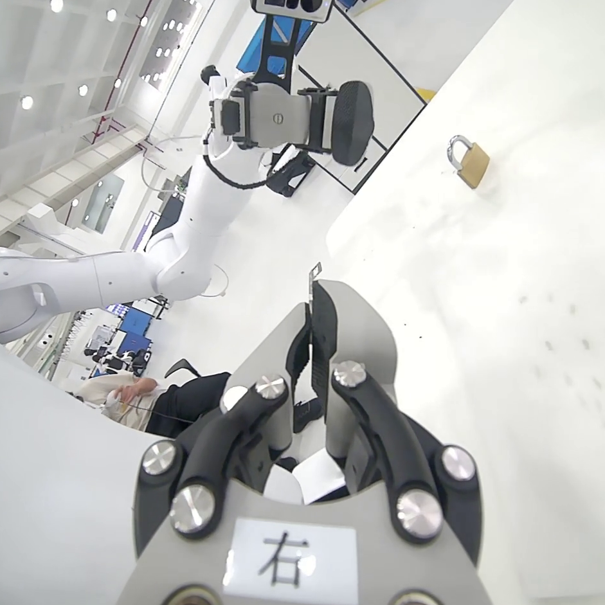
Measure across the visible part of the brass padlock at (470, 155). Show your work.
Actual size ≈ 4.3 cm
Opposite edges: (455, 171), (480, 146)
Size in the image = √((480 - 455)² + (171 - 146)²) = 35 px
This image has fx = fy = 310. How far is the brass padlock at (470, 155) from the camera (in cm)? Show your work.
Distance = focal length · actual size / size in the image = 310 · 4.3 / 35 = 38.1 cm
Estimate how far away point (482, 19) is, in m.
1.921
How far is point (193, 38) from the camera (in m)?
4.937
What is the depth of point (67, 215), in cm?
497.6
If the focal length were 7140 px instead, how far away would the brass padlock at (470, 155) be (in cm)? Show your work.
Distance = focal length · actual size / size in the image = 7140 · 4.3 / 35 = 877.2 cm
